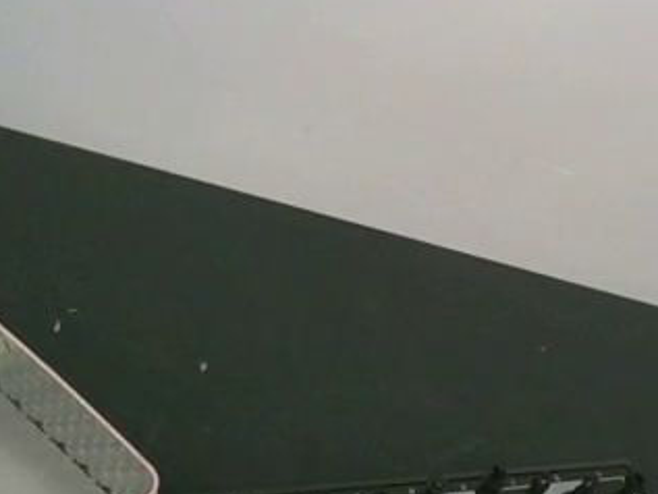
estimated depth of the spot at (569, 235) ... 66.8 cm
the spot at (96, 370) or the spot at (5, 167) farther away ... the spot at (5, 167)
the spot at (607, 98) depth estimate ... 59.7 cm
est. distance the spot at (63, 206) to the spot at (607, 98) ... 39.5 cm
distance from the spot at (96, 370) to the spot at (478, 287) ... 29.4 cm
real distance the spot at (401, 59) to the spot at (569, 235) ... 20.7 cm
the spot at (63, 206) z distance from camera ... 58.0 cm
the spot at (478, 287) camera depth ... 62.4 cm
